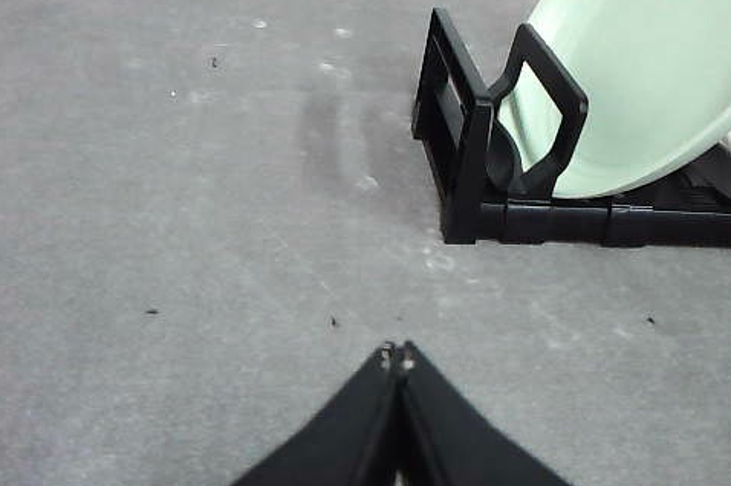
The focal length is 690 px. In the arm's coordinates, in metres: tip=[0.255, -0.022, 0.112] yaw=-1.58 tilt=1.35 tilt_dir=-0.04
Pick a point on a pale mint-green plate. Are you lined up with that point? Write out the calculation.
Pale mint-green plate: pixel (679, 11)
Going straight down, the gripper lands: below the image
Offset right in the image ≈ 0.147 m
Offset up in the image ≈ 0.266 m
Image right, in the arm's axes = (cos(yaw), sin(yaw)) = (cos(-1.58), sin(-1.58)) = (-0.009, -1.000)
Image up, in the arm's axes = (-sin(yaw), cos(yaw)) = (1.000, -0.009)
Move = offset right × image right + offset up × image up = 0.147 × (-0.009, -1.000) + 0.266 × (1.000, -0.009) = (0.265, -0.149) m
Target = tip + move = (0.255, -0.022) + (0.265, -0.149) = (0.520, -0.171) m
Length of the move = √(0.265² + (-0.149)²) = 0.304 m
Lined up (within 0.02 m)? 0.304 ≥ 0.02, so no
